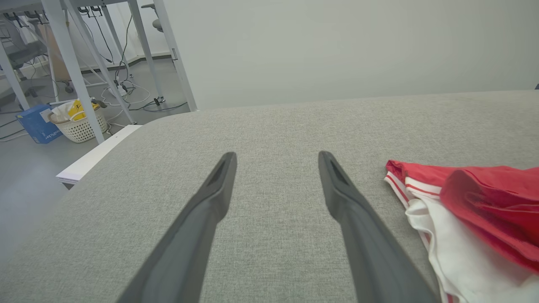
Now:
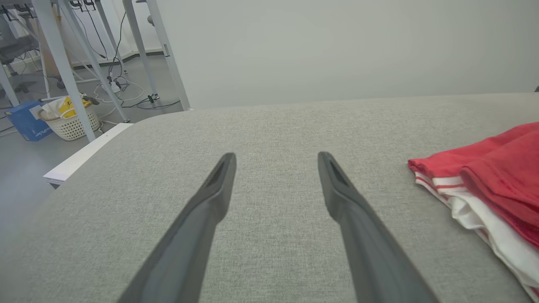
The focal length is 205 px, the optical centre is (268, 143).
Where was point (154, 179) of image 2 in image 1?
[169, 173]
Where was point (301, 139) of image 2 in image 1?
[306, 136]
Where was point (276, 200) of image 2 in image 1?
[283, 189]
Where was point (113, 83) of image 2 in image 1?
[120, 87]
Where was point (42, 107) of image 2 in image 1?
[52, 111]
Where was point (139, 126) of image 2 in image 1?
[150, 126]
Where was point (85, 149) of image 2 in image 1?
[96, 149]
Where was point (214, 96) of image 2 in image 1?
[220, 97]
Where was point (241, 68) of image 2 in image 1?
[246, 70]
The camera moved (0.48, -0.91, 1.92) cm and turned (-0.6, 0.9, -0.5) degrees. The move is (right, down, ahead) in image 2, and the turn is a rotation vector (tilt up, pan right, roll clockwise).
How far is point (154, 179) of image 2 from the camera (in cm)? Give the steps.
Match in image 1: (169, 173)
Lens distortion: small
With the camera's turn undone = (169, 173) rotated by (0.6, -0.9, 0.5) degrees = (165, 170)
Shift in x = 165 - 154 = 11 px
Pixels from centre = 165 - 268 = -103 px
Depth = (focal length · move right - pixels from centre · move ahead) / shift = (205 · 0.48 - (-103) · 1.92) / 11 = (98.4 - (-197.76)) / 11 = 296.16 / 11 = 26.9 cm
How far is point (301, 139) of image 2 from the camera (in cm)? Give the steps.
Match in image 1: (306, 136)
Lens distortion: small
With the camera's turn undone = (306, 136) rotated by (0.6, -0.9, 0.5) degrees = (303, 134)
Shift in y = 134 - 139 = -5 px, too small to triangulate
Depth by eye ≈ 30.3 cm
